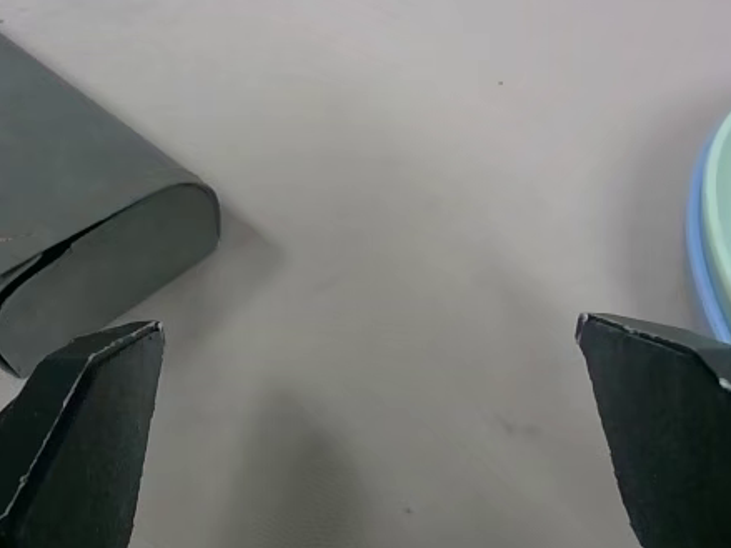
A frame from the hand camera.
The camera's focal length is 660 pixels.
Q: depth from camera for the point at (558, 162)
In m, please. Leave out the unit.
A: 0.185
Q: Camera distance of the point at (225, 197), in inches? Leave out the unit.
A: 6.6
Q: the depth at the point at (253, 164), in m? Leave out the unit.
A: 0.176
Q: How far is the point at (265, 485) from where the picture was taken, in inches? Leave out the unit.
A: 4.7
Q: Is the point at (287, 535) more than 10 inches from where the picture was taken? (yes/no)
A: No
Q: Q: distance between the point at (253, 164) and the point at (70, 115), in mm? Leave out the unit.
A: 50
